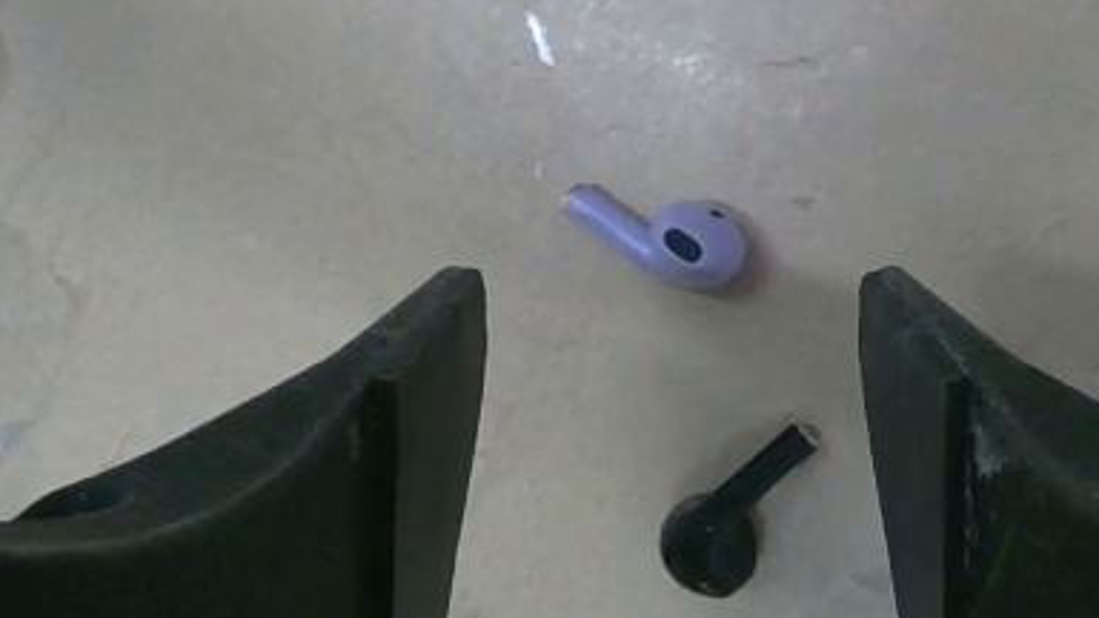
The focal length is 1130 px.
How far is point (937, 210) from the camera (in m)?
0.175
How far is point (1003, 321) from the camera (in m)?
0.173
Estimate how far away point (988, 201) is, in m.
0.172
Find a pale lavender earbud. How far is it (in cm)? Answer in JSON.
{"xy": [696, 244], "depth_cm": 18.0}
